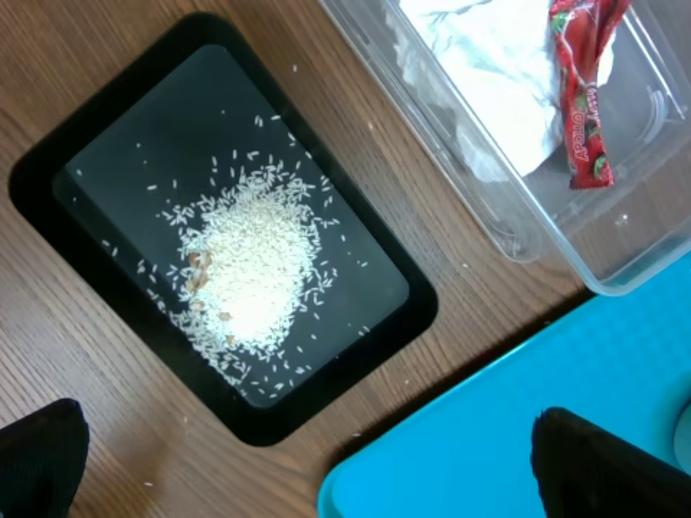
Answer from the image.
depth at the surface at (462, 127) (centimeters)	33.8
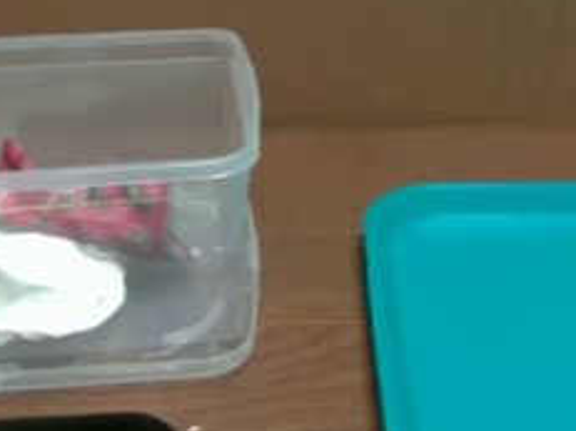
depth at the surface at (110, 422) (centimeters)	28.6
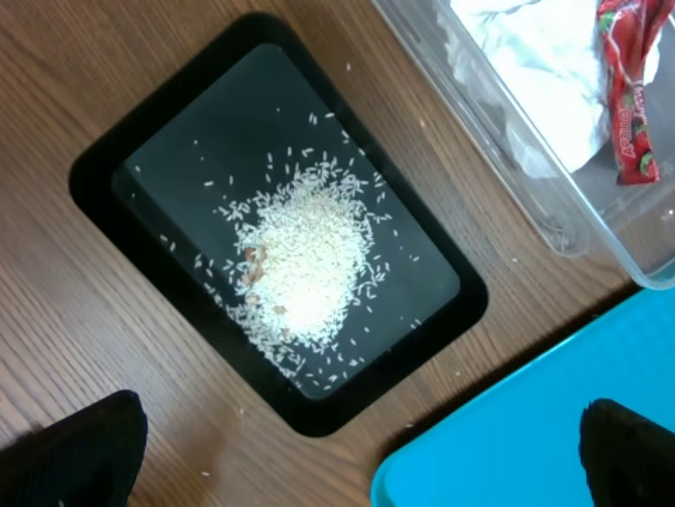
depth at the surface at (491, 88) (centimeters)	31.0
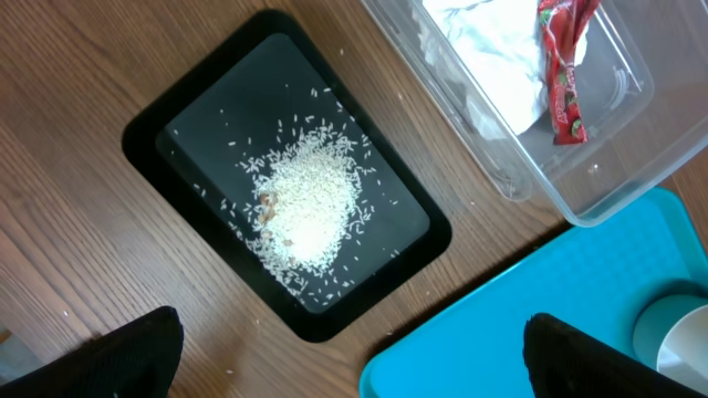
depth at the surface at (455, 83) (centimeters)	33.5
